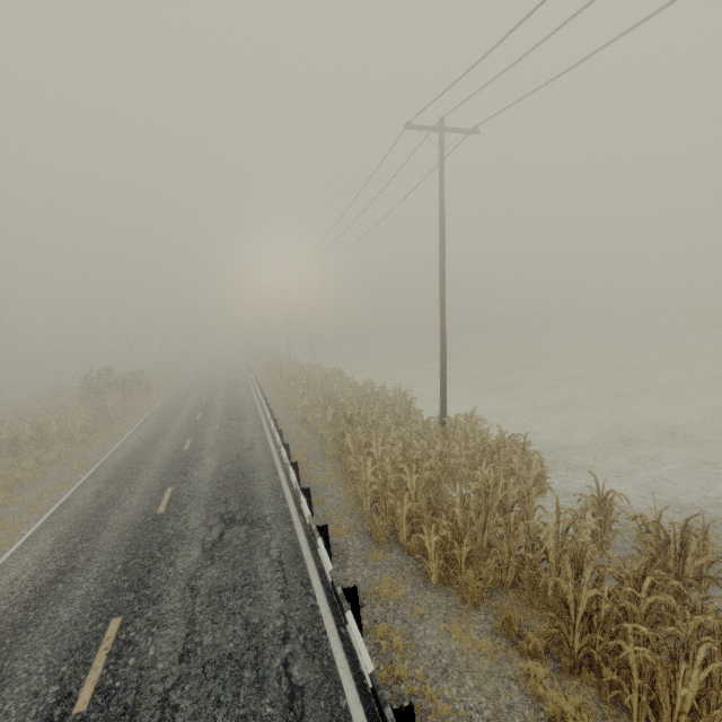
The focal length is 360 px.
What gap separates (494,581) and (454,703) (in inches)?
92.0

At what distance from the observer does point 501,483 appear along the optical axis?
8.15 metres

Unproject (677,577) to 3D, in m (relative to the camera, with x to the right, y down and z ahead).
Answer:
(5.04, 3.44, 5.75)

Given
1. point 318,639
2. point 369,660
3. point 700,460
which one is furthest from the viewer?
point 700,460

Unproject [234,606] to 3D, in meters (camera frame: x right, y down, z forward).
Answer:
(-2.38, 4.60, 6.77)

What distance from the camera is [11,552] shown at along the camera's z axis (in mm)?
9570

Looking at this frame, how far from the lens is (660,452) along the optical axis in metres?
12.5

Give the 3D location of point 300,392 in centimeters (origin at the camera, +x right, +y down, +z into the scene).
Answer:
(-367, 189, 2197)

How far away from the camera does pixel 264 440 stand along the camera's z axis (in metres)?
16.6

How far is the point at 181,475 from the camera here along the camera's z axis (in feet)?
43.4

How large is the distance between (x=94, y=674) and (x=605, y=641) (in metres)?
7.52

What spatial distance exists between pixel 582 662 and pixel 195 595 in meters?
6.73

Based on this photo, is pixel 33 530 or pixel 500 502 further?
pixel 33 530

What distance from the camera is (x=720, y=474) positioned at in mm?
10625

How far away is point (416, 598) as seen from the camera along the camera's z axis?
6.81 metres

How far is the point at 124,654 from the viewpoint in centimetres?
593

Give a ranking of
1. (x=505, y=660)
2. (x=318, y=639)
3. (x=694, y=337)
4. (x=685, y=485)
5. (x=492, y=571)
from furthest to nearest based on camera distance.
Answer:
1. (x=694, y=337)
2. (x=685, y=485)
3. (x=492, y=571)
4. (x=318, y=639)
5. (x=505, y=660)

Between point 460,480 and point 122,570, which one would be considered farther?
point 460,480

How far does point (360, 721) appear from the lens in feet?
15.4

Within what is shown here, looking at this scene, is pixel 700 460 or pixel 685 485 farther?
pixel 700 460

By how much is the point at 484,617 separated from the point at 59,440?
77.3ft

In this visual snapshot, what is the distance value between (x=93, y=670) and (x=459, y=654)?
577 cm

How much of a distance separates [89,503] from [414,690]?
38.6ft
